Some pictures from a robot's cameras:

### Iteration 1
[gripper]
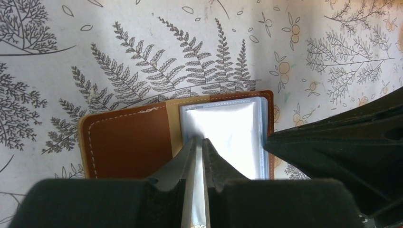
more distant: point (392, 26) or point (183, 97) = point (392, 26)
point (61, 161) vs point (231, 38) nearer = point (61, 161)
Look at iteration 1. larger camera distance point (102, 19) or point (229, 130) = point (229, 130)

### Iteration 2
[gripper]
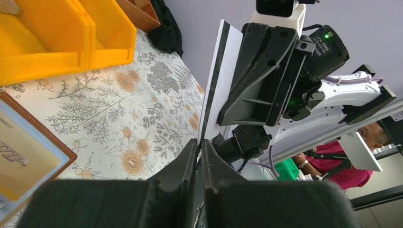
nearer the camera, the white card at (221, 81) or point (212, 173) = point (212, 173)
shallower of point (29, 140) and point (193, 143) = point (193, 143)
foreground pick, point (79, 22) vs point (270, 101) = point (270, 101)
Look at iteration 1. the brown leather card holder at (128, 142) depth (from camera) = 5.3 inches

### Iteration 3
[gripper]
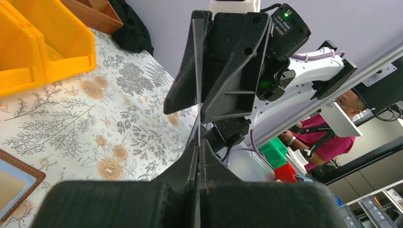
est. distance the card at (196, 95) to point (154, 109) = 12.9 inches
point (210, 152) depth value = 4.4 inches
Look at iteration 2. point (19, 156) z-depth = 7.7 inches

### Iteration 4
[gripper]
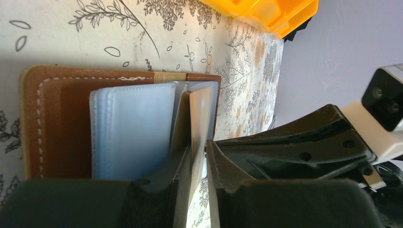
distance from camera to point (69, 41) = 2.9 inches
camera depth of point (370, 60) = 24.9 inches

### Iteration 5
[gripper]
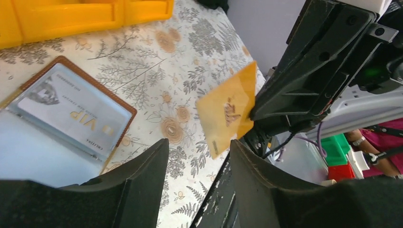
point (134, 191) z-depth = 2.8 inches
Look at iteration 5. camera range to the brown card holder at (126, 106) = 10.1 inches

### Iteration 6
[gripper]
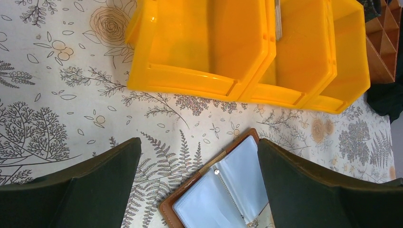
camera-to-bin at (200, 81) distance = 7.8 inches
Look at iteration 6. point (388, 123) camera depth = 22.3 inches
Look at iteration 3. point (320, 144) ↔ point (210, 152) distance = 59.7 inches
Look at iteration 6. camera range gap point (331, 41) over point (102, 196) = 6.8 inches
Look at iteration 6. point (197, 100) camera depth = 9.6 inches
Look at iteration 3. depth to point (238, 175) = 25.3 inches
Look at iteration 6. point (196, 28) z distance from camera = 9.8 inches
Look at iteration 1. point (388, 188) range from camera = 4.7 inches
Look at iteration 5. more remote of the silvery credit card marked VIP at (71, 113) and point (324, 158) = point (324, 158)
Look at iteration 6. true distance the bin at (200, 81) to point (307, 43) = 7.3 inches
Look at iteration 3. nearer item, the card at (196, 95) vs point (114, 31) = the card at (196, 95)
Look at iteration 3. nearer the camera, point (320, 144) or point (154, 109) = point (154, 109)
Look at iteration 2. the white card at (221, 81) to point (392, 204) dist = 208.1 inches
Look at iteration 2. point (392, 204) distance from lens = 147.6 inches
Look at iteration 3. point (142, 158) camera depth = 15.1 inches
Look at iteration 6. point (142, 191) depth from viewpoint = 7.9 inches
